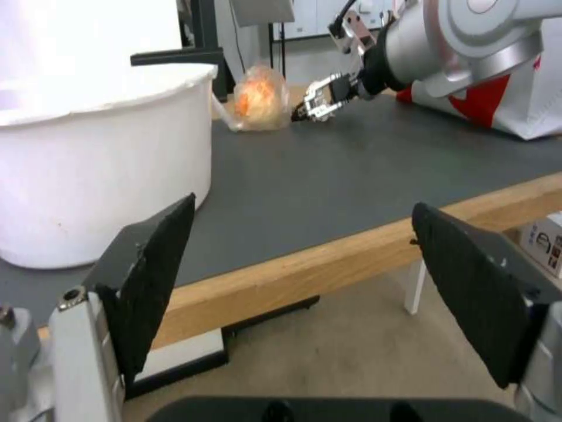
Can you tell if the spot at pixel 357,404 is more than 100 mm away from the camera?
=> Nope.
Please tell me whether the spot at pixel 125,129 or the spot at pixel 271,207 is farther from the camera.
=> The spot at pixel 271,207.
Which is farther away in this picture, the spot at pixel 252,33 or the spot at pixel 341,224?
=> The spot at pixel 252,33.
Camera distance of the spot at pixel 425,279? In mm, please.
=> About 1382 mm.
Let me check the distance from the spot at pixel 357,404 to the spot at pixel 125,129. In mm, please.
=> About 188 mm.
From the camera, how far is the spot at pixel 161,107? In mm, please.
=> About 198 mm.
How far apart are the spot at pixel 271,207 and the spot at pixel 425,279 in real space, point to point? In mm, please.
=> About 1352 mm.
I'm wondering how far the spot at pixel 252,33 is from the spot at pixel 341,224. In mm, please.
=> About 3098 mm.
